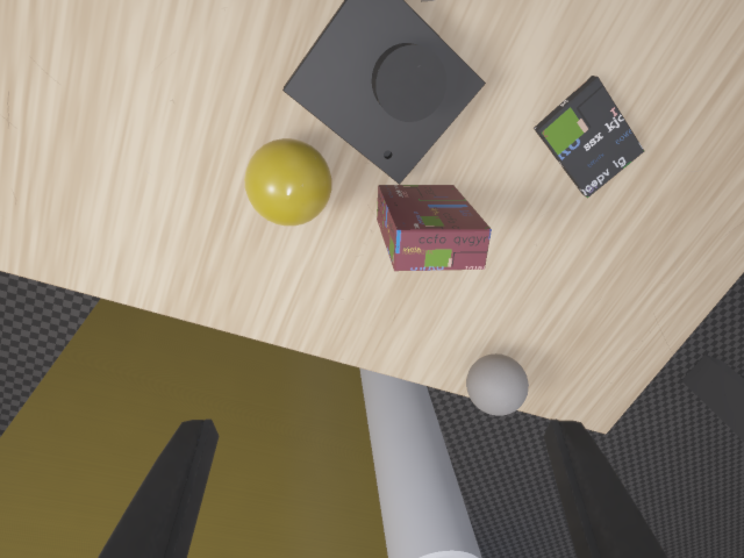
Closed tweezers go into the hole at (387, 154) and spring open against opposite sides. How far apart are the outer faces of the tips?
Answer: 5 millimeters.
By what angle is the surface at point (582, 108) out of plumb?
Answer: 90°.
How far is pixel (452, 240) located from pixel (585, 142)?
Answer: 115 millimeters.
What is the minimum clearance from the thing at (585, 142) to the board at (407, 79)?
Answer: 45 millimeters.
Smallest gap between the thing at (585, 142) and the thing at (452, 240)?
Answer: 54 millimeters.
